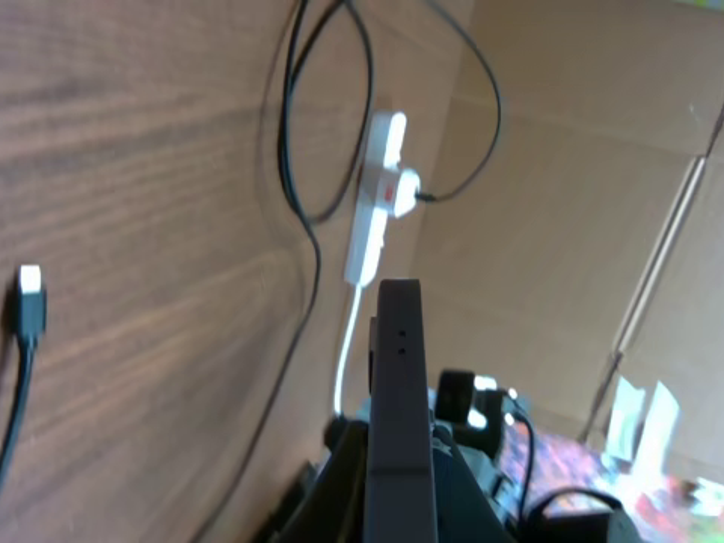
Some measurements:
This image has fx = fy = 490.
I need to know: is the point at (127, 404) over 0.5 m from the camera? Write 1 for yes and 0 for no. -> 0
What's the z-distance of the point at (558, 36) from the camera? -> 0.809 m
For the point at (148, 73) and the point at (475, 305), which is farther from the camera? -> the point at (475, 305)
How much distance separates the camera from the point at (39, 71)? -> 0.195 m
How far from the camera would you say the point at (270, 478) is? -> 0.572 m
